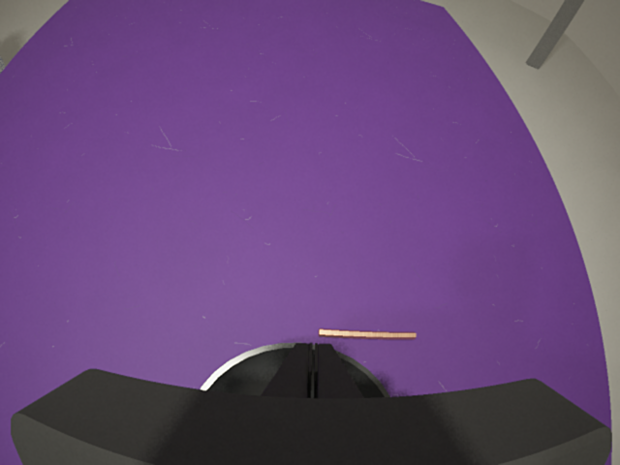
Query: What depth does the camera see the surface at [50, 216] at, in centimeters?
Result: Approximately 21.7 centimeters.
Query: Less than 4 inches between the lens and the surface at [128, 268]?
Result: No.
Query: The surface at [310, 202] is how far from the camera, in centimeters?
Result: It's 25.6 centimeters away.
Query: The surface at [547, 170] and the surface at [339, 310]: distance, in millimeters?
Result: Roughly 338 millimeters.
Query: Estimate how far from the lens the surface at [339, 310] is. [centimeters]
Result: It's about 22.0 centimeters away.
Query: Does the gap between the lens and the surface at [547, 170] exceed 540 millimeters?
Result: No.
